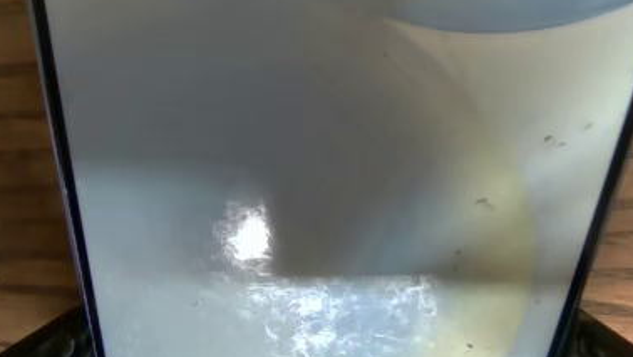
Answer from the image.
What is the up/down distance the TCP must travel in the tool frame to align with the phone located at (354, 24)? 57mm up.
side-to-side offset of the phone from fingertips 7mm right.
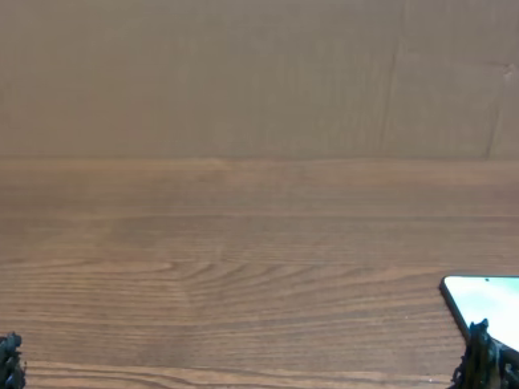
side-to-side offset of the phone from fingertips 223mm right.
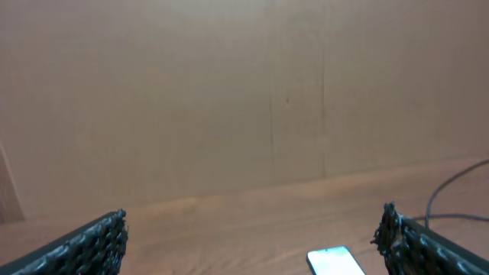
side-to-side offset of the phone from fingertips 147mm right.
